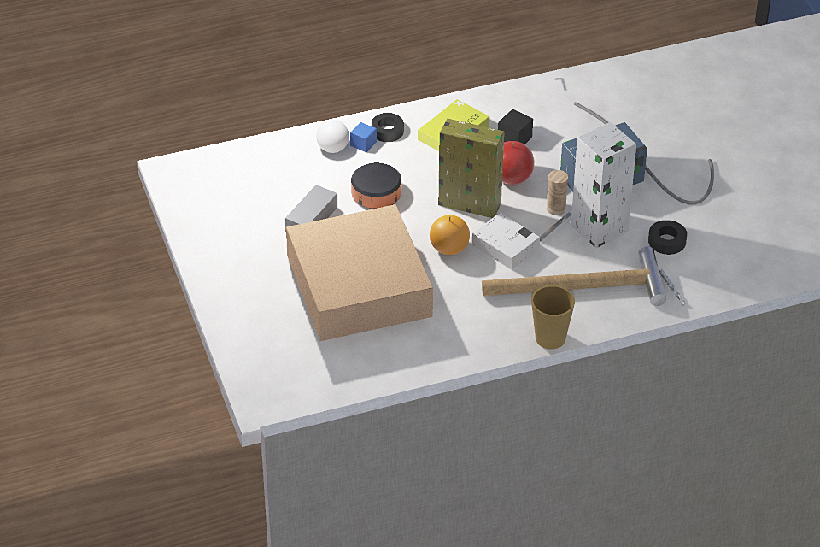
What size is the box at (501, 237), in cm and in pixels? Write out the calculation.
Physical span ≈ 9.5 cm
Opposite edges: (481, 225), (529, 255)
Span in the image = √((529 − 481)² + (255 − 225)²) = 57 px
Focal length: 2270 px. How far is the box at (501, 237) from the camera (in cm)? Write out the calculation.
Depth = focal length × physical span / span in the image = 2270 × 9.5 / 57 = 378.3 cm
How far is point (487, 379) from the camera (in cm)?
323.6
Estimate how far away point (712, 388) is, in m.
3.42
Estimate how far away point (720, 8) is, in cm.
551.1
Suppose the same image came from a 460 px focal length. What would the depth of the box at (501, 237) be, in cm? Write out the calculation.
Depth = focal length × physical span / span in the image = 460 × 9.5 / 57 = 76.7 cm
